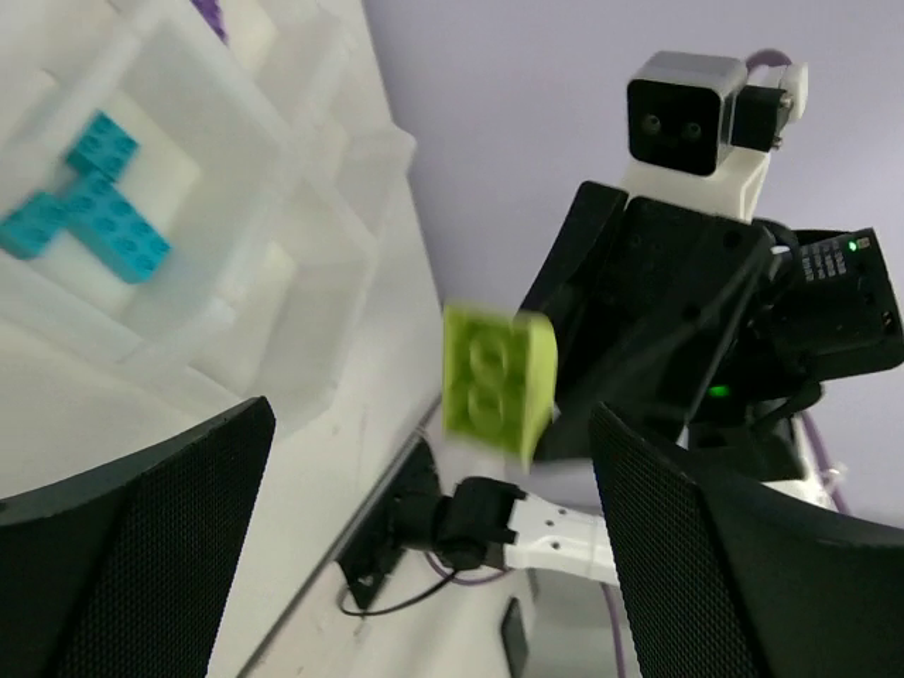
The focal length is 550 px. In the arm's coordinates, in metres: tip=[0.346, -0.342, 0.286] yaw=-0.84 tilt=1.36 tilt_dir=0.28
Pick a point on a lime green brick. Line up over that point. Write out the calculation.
Lime green brick: at (500, 359)
Where the gripper would land: left of the image
Gap right in the image ~ 0.022 m
Gap up in the image ~ 0.016 m
Image right, in the arm's axes = (cos(yaw), sin(yaw)) = (cos(-0.84), sin(-0.84)) = (0.667, -0.745)
Image up, in the arm's axes = (-sin(yaw), cos(yaw)) = (0.745, 0.667)
Move = gap right * image right + gap up * image up = 0.022 * (0.667, -0.745) + 0.016 * (0.745, 0.667) = (0.027, -0.006) m
Target = tip + move = (0.346, -0.342) + (0.027, -0.006) = (0.373, -0.348) m
Length of the move = sqrt(0.027**2 + (-0.006)**2) = 0.028 m
Lined up before moving (within 0.02 m)? 0.028 >= 0.02, so no
